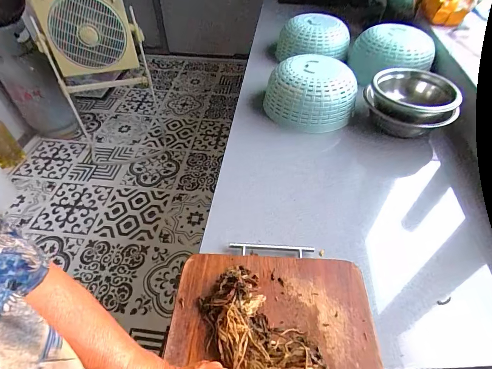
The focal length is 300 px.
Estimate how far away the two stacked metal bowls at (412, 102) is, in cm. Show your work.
Opposite edges: (363, 97), (462, 97)
Real size: about 24.1 cm
Size in the image = 462 - 363 = 99 px
Distance = focal length * real size / size in the image = 300 * 24.1 / 99 = 73.0 cm
